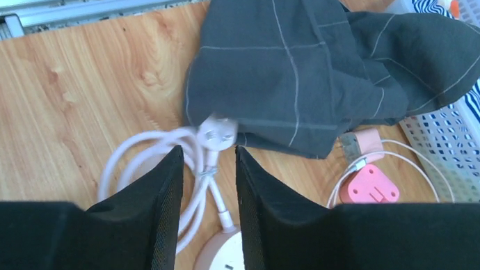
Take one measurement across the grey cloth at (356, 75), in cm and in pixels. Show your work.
True span: about 29.3 cm
Endpoints: (204, 19), (441, 107)
Apparent span = sqrt((441 - 204)^2 + (107 - 19)^2) = 253 px
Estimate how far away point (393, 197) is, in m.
0.356
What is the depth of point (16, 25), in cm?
26.8
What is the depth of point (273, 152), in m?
0.331
